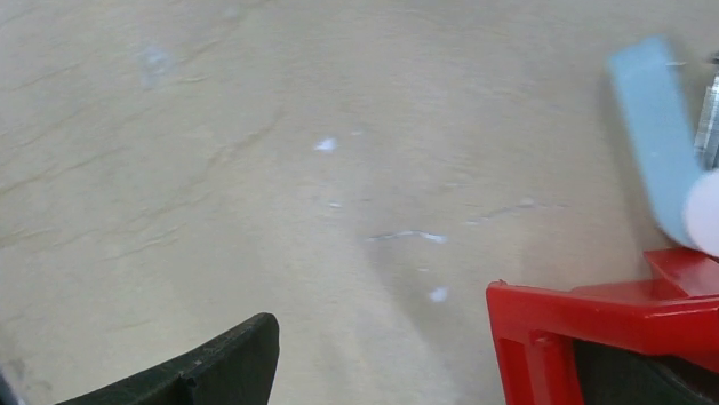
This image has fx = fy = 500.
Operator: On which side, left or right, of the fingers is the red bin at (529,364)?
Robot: Right.
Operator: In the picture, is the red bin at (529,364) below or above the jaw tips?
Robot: Below.
